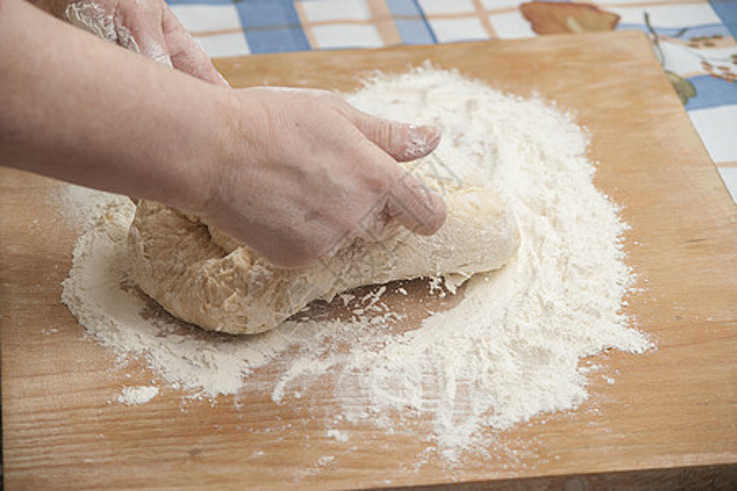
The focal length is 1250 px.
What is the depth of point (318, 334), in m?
0.73
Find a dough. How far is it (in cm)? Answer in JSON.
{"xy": [275, 292], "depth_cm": 70.9}
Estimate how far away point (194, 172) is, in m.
0.61
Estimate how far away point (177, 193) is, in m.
0.62
